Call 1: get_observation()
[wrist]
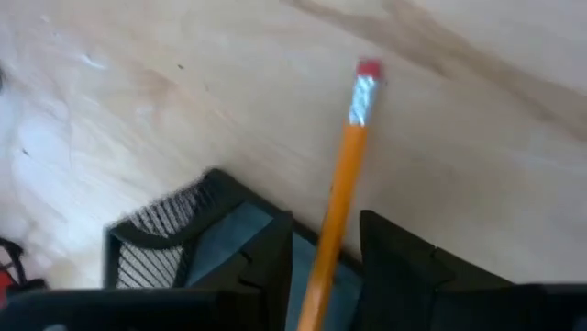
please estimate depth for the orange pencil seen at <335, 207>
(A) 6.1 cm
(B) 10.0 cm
(B) 10.0 cm
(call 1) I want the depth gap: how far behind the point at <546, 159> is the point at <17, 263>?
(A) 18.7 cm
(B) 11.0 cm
(A) 18.7 cm
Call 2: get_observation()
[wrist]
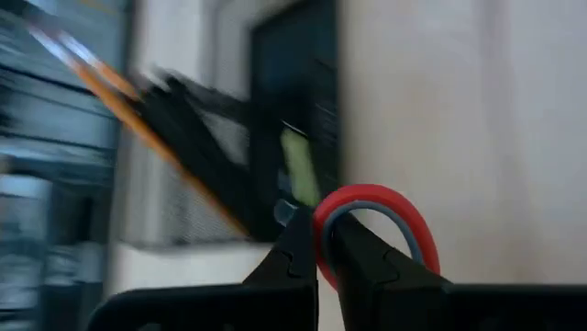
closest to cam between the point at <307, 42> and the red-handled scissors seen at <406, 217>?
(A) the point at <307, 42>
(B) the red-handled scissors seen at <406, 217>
(B) the red-handled scissors seen at <406, 217>
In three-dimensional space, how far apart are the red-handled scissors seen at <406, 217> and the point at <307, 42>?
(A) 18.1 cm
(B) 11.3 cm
(A) 18.1 cm
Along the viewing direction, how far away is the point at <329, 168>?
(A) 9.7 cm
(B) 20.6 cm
(B) 20.6 cm
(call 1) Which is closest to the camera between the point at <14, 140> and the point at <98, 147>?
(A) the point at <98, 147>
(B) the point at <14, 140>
(A) the point at <98, 147>
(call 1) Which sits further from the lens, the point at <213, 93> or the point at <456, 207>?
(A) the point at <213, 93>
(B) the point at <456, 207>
(A) the point at <213, 93>
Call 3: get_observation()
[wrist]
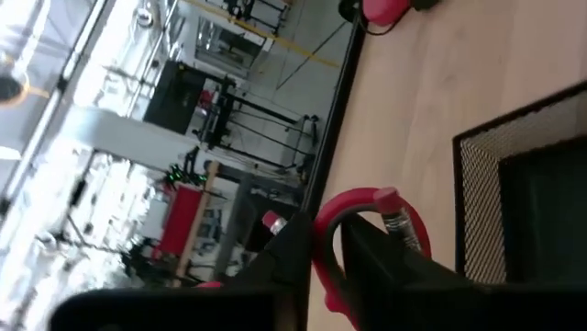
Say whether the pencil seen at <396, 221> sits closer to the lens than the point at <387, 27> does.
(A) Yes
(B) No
(A) Yes
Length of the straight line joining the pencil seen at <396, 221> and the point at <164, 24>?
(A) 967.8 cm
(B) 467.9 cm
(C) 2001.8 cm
(B) 467.9 cm
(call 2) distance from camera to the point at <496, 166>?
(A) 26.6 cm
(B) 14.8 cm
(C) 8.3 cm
(B) 14.8 cm
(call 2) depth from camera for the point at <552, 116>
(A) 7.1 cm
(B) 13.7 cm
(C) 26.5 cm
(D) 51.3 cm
(B) 13.7 cm
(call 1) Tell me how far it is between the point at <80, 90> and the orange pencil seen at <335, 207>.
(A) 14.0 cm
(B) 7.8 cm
(A) 14.0 cm
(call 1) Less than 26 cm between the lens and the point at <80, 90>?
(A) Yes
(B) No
(A) Yes
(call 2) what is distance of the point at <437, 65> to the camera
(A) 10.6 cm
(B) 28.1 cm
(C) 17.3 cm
(C) 17.3 cm
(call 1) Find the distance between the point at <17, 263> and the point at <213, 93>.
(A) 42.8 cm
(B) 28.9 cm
(B) 28.9 cm
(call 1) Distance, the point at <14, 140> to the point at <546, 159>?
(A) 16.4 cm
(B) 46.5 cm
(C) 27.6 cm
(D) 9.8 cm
(C) 27.6 cm
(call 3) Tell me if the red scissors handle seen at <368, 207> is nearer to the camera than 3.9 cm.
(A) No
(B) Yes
(A) No
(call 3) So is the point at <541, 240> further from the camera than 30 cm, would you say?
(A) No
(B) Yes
(A) No
